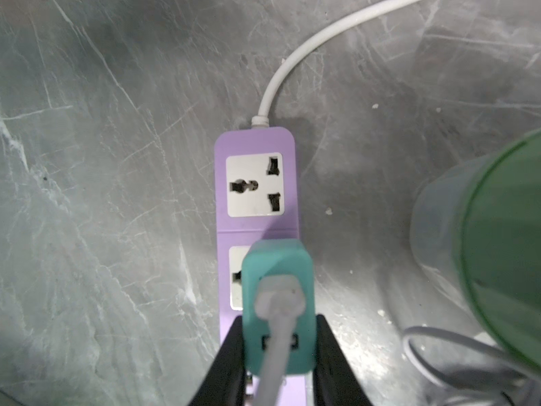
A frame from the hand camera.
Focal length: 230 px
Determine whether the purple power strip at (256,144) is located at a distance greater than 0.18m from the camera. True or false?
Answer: false
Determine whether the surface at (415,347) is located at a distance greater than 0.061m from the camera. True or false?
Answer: true
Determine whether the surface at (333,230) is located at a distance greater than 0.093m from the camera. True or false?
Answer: true
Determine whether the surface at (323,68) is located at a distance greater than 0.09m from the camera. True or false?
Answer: true
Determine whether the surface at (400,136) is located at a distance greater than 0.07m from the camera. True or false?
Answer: true
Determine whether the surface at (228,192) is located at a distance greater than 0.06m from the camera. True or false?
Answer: true
